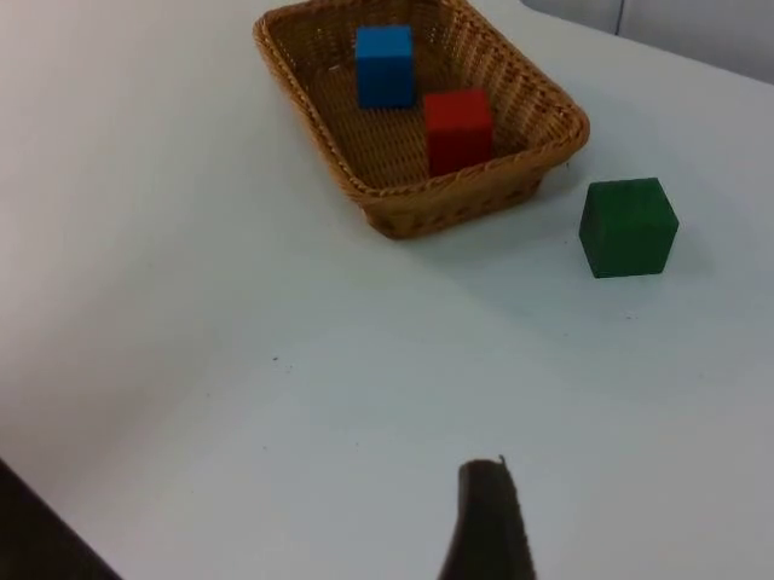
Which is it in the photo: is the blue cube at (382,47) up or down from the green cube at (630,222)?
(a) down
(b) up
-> (b)
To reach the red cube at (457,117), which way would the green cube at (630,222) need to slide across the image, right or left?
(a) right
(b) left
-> (b)
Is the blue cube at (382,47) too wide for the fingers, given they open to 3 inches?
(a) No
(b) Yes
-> (a)
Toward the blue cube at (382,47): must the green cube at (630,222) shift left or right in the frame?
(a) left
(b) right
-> (a)
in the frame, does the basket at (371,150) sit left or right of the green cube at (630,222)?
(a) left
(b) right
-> (a)
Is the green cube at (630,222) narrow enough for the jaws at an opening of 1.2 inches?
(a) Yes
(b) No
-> (b)
